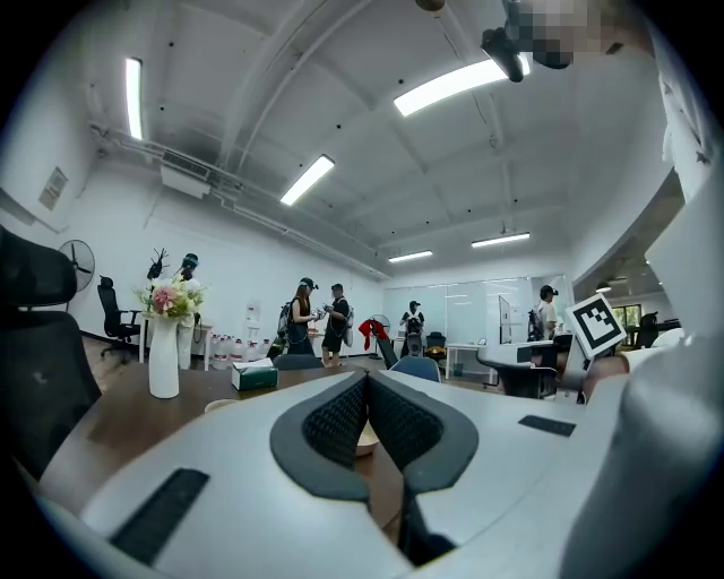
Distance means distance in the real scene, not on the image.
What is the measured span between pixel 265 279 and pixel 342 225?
244.8 cm

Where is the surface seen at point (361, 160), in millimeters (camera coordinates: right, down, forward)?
(-29, -2166, 2492)

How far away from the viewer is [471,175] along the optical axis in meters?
2.509

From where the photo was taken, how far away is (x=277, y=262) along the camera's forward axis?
11.125 feet

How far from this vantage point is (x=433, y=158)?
2363 millimetres

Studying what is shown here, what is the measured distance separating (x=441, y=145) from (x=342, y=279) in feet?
12.425

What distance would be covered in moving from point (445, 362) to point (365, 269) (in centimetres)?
345.9

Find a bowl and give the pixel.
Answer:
(364,438)

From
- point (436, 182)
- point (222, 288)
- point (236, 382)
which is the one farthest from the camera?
point (436, 182)

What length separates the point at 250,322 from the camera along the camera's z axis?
2.802 m

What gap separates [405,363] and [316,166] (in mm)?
2298

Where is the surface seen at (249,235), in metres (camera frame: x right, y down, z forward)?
(-2.269, -1.051, 2.978)

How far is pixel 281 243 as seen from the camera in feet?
11.439

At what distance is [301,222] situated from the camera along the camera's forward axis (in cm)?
372.7

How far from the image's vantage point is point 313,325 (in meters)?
3.843

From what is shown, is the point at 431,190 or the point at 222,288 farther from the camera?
the point at 431,190

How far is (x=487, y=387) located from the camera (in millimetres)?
2389

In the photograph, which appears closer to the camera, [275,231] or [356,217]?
[275,231]
